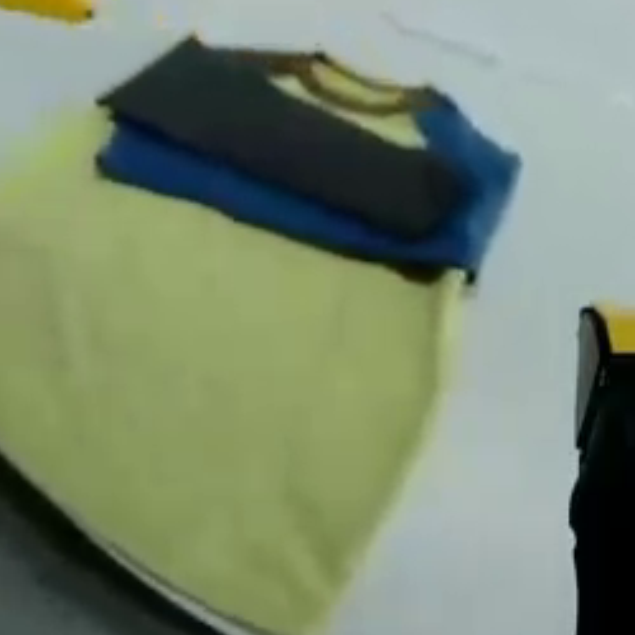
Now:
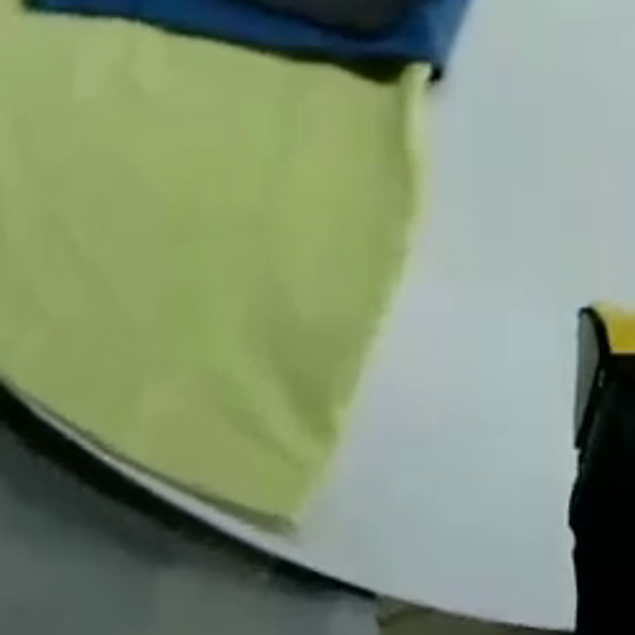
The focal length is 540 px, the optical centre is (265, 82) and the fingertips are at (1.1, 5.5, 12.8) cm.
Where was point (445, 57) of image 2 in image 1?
[480, 260]
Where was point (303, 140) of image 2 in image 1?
[344, 338]
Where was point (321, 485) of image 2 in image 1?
[332, 616]
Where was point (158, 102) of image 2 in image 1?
[216, 289]
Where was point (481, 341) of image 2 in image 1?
[483, 509]
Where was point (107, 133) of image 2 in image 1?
[171, 313]
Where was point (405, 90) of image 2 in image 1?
[441, 294]
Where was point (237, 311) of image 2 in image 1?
[275, 476]
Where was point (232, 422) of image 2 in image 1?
[260, 562]
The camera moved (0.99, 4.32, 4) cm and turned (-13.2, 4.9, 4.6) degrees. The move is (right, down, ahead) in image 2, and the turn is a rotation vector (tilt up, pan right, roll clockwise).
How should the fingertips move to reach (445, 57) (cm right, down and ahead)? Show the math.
In image 1: (480, 260)
Lens distortion: too large to triangulate
Depth by eye ≈ 30.3 cm
Right of the camera ≈ 10.5 cm
Down from the camera ≈ -1.5 cm
From the fingertips = (right, down, depth) - fingertips = (10.5, -1.5, 30.3) - (1.1, 5.5, 12.8) = (9.4, -7.0, 17.5) cm
Between the fingers? no
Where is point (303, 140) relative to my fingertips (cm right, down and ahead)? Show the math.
In image 1: (344, 338)
Lens distortion: too large to triangulate
Depth by eye ≈ 26.7 cm
Right of the camera = (x - centre x) × depth / focal length = (303 - 265) × 26.7 / 540 = 1.9 cm
Down from the camera = (y - centre y) × depth / focal length = (140 - 82) × 26.7 / 540 = 2.9 cm
From the fingertips = (right, down, depth) - fingertips = (1.9, 2.9, 26.7) - (1.1, 5.5, 12.8) = (0.8, -2.6, 13.9) cm
Between the fingers? no
